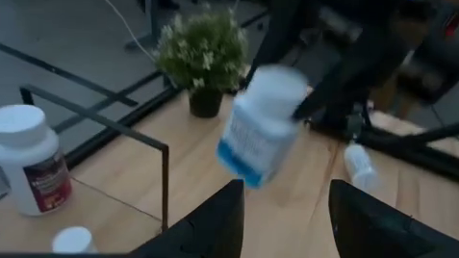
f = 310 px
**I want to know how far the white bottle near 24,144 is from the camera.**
Seen from the camera, the white bottle near 24,144 lies at a depth of 12.9 inches.

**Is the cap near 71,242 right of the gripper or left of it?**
Relative to the gripper, the cap near 71,242 is on the left.

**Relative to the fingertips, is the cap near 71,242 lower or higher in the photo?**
In the photo, the cap near 71,242 appears lower than the fingertips.

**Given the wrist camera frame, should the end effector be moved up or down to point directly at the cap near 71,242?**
Going by the hand-eye camera, the hand must shift toward the cap near 71,242 down.

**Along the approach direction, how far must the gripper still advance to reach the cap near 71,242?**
The forward distance from the fingertips along the gripper's pointing direction to the cap near 71,242 is 6.0 inches.

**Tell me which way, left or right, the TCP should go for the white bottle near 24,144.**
To grasp the white bottle near 24,144, the jaws have to slide left.

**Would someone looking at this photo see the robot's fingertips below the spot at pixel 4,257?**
No.

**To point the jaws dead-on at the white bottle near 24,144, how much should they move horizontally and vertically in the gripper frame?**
The in-plane displacement from the gripper axis to the white bottle near 24,144 amounts to 10.4 inches to the left and 2.3 inches down.

